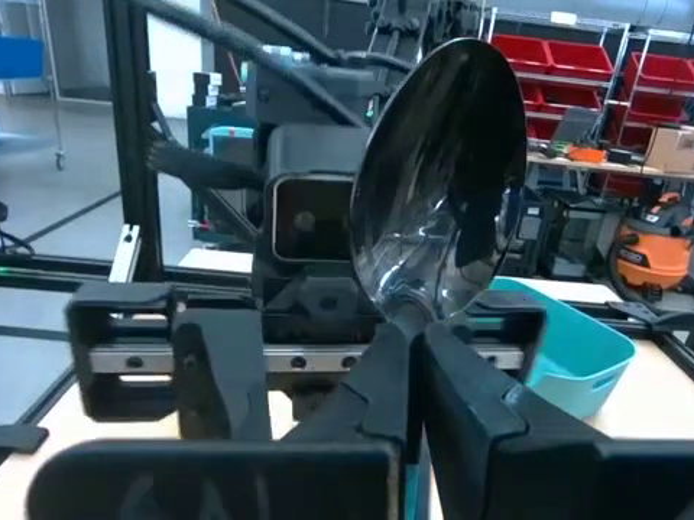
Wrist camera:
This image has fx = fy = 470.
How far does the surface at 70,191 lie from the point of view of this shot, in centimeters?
334.0cm
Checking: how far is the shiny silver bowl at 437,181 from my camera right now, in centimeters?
11.1cm
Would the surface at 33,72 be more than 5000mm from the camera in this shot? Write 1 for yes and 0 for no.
0
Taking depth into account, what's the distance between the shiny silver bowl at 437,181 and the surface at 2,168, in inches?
175.8in
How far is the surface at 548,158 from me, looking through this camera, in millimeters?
2878mm
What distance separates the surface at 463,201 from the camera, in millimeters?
112mm
